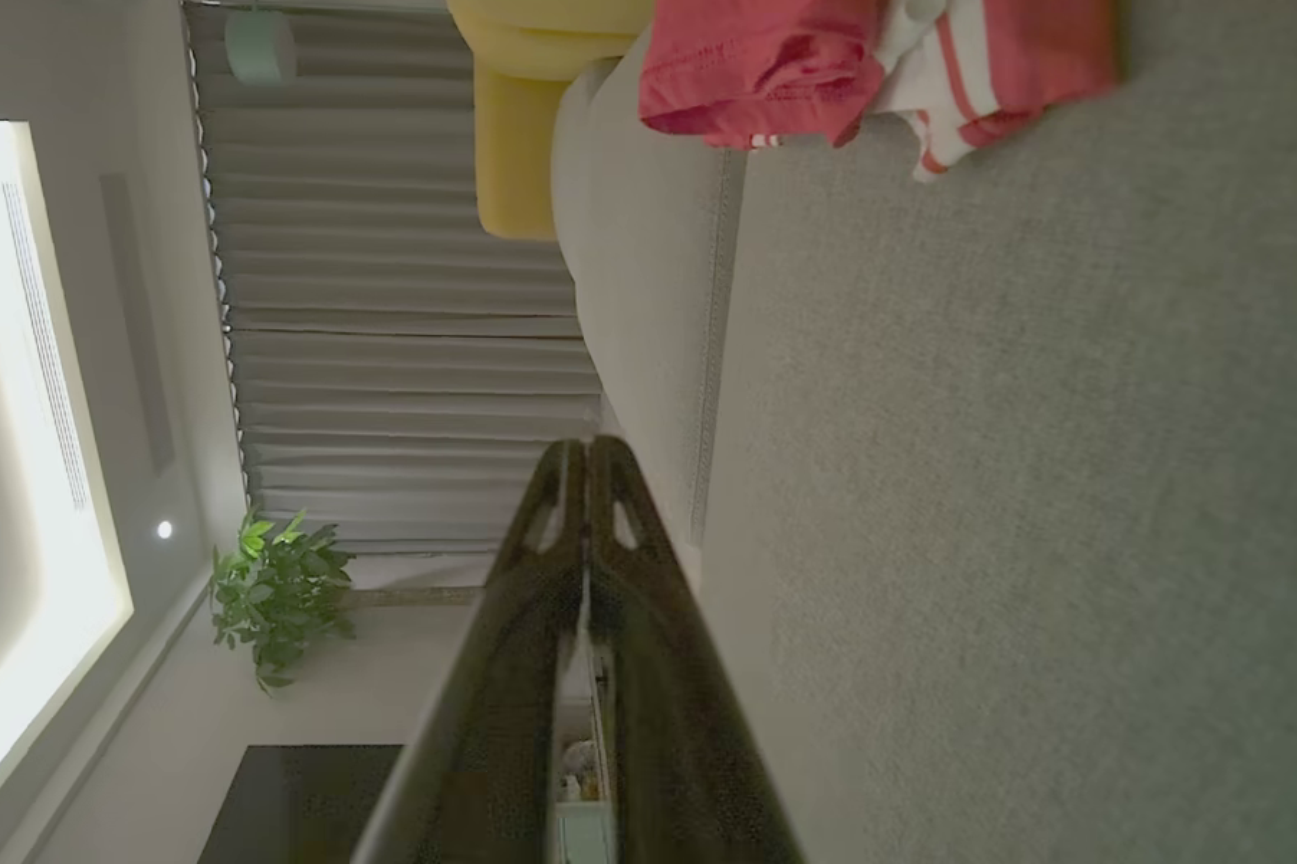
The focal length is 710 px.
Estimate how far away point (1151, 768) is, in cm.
12.2
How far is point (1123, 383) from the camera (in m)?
0.13
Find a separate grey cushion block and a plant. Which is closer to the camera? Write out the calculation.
Separate grey cushion block: at (646, 186), depth ≈ 70.8 cm
Plant: at (282, 581), depth ≈ 327.2 cm
Depths: 70.8 < 327.2
Closer: separate grey cushion block
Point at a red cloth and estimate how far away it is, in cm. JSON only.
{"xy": [742, 28], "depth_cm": 21.4}
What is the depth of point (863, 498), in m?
0.22
